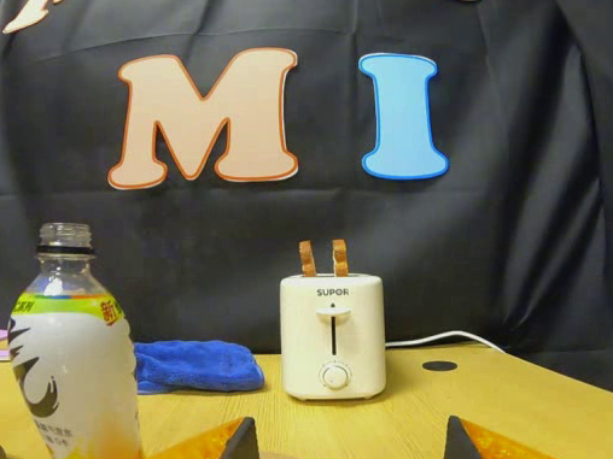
Is the list [the white toaster, the bottle near [68, 330]] already sorted by image x from smallest to largest, with x growing rightward?
Answer: no
In a horizontally flipped copy of this photo, which side would the white toaster be on compared with the bottle near [68, 330], left or right?
Answer: left
If the camera's far clipping plane were pulled steadily inward, which of the bottle near [68, 330] or the white toaster would get clipped first?
Answer: the white toaster
